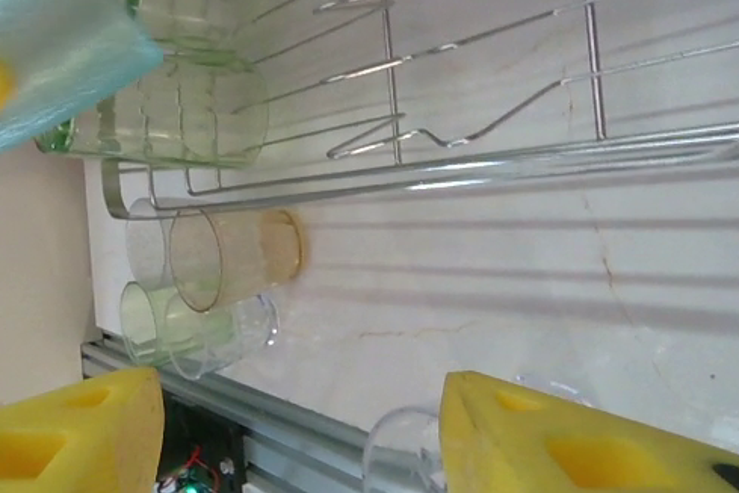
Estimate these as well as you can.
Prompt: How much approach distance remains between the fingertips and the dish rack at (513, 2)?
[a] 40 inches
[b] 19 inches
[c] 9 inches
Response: [c]

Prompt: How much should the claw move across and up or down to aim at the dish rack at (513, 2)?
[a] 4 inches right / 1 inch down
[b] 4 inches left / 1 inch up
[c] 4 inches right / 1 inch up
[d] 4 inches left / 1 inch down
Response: [c]

